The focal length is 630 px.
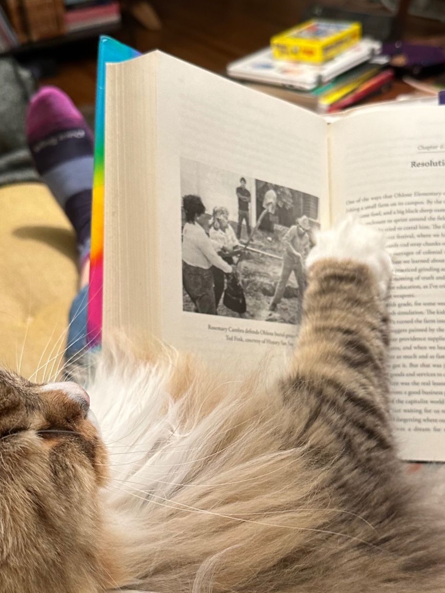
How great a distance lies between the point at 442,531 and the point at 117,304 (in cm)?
46

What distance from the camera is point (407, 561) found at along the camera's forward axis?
2.14ft

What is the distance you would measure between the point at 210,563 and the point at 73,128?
132 cm

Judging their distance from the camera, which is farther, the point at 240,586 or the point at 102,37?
the point at 102,37

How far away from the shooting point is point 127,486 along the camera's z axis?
0.65 metres

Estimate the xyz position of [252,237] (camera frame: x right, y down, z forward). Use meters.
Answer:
(0.04, -0.08, 0.84)

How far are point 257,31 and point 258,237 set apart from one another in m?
3.43

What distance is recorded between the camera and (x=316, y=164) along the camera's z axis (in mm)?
909

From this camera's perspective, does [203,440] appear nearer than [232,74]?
Yes

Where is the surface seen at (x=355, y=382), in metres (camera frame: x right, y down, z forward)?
(0.16, 0.10, 0.75)

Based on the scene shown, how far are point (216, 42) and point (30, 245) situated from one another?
2.66 m

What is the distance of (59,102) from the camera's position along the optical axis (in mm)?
1678

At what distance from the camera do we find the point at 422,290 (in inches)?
32.7

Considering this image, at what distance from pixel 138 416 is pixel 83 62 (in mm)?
3364

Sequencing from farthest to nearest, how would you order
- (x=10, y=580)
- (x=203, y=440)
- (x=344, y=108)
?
(x=344, y=108) > (x=203, y=440) > (x=10, y=580)

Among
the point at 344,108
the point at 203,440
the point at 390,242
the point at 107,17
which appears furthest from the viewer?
the point at 107,17

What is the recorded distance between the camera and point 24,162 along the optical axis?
1.83 m

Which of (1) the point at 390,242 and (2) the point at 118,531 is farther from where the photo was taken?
(1) the point at 390,242

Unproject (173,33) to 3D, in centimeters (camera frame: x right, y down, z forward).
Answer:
(-29, -156, 392)

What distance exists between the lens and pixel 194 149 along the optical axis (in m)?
0.80

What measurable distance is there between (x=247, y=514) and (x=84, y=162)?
3.87ft

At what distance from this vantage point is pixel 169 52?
3.66 metres

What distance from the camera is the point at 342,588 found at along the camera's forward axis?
603 millimetres
